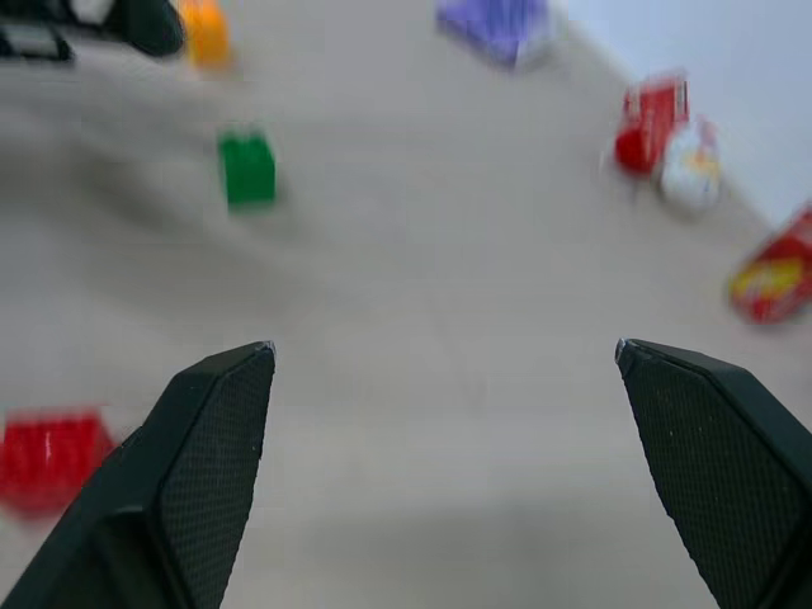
Give me the range from the camera to the green cube at (246,157). (Unit: mm)
307 mm
Would you mind estimating how wide the green cube at (246,157) is, in mm?
31 mm
Check the length of the green cube at (246,157). (Unit: mm)
44 mm
